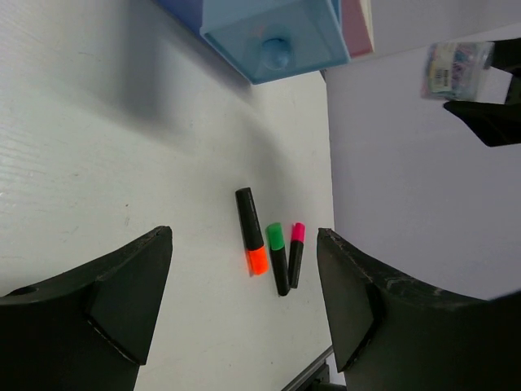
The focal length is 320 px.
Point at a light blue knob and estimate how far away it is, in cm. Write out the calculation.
Position in the image: (275, 57)
Edge pixels: (261, 54), (291, 54)
Apparent span = 291 - 261 = 30 px
True span: about 1.9 cm
Distance from the camera = focal length * true span / apparent span = 320 * 1.9 / 30 = 20.3 cm
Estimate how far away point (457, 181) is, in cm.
74.4
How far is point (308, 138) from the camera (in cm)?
66.6
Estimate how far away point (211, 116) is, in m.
0.345
